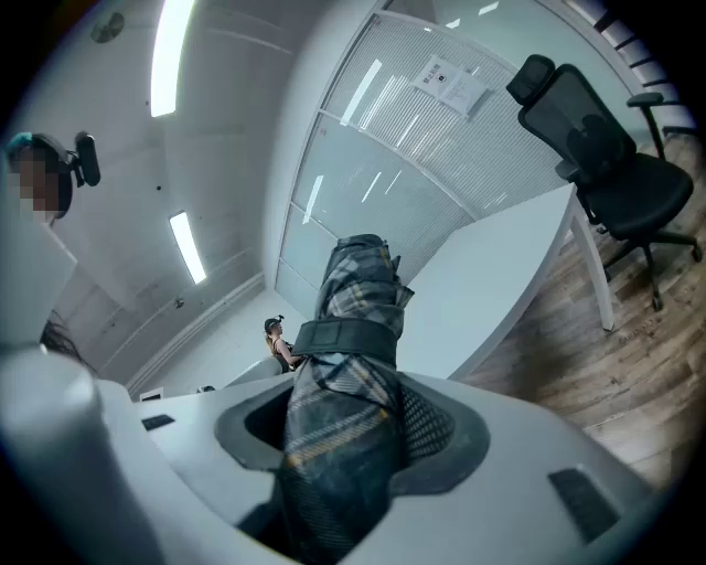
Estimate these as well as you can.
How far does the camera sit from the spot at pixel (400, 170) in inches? Approximately 46.3 inches.
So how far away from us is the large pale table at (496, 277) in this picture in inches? Approximately 17.1 inches.
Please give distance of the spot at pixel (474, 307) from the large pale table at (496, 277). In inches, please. Approximately 4.8 inches.
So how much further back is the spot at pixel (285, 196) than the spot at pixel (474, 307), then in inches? Approximately 53.4 inches.
